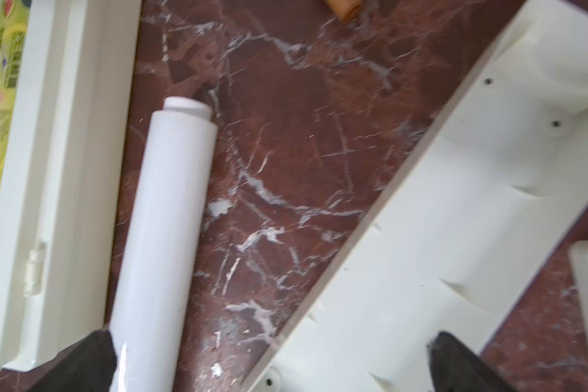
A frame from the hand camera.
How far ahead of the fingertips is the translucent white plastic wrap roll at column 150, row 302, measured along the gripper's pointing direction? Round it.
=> 0.11 m.
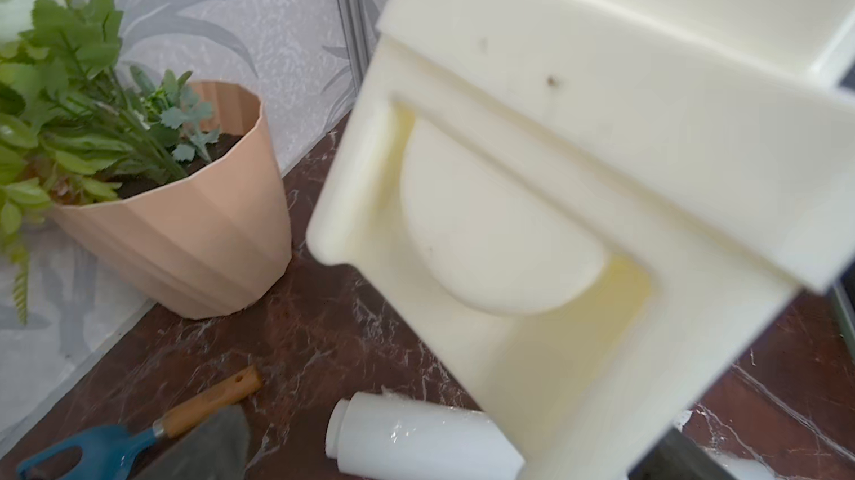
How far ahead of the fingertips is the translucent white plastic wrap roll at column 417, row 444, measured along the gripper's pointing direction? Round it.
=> 0.11 m.
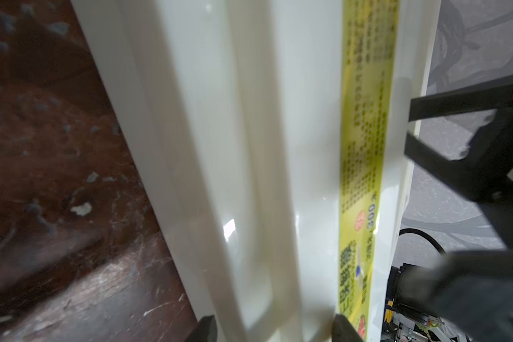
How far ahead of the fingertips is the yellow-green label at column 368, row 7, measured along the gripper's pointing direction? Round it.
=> 0.01 m.
